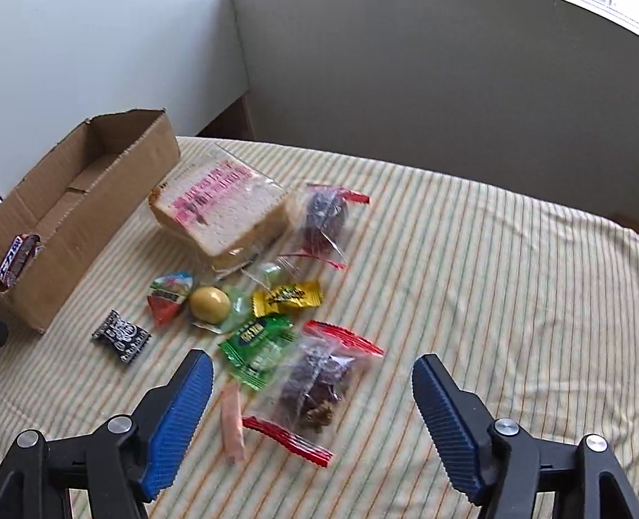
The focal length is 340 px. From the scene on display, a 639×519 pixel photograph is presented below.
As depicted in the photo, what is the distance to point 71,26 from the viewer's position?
30.0 centimetres

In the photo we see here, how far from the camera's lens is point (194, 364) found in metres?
0.10

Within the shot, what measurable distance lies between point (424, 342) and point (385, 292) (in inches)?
1.79

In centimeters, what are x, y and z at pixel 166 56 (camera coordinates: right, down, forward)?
(-27.6, -37.6, 50.0)

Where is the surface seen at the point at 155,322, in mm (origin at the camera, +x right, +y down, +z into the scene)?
(-123, 47, 231)

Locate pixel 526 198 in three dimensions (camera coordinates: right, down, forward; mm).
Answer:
(203, -60, 286)

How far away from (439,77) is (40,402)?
2.544 feet

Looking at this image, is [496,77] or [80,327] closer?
[80,327]

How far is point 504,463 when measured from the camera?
0.06 meters

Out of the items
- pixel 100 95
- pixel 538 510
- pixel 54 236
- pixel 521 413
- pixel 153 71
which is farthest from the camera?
pixel 153 71

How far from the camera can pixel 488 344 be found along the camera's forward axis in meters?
0.20

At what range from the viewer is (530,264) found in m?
0.24

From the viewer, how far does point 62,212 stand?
1.076ft

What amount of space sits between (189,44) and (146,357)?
1.984 feet

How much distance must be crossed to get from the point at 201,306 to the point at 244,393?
68 mm

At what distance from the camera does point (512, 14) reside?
420 millimetres

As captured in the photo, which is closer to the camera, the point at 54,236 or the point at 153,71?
the point at 54,236

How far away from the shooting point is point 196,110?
631 mm

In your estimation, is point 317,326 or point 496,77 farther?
point 496,77

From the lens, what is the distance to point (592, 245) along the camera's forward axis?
0.799 ft

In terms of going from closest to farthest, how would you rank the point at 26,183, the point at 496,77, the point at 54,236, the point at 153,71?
the point at 54,236
the point at 26,183
the point at 153,71
the point at 496,77

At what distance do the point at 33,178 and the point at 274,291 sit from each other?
0.35m

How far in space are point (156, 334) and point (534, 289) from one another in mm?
288
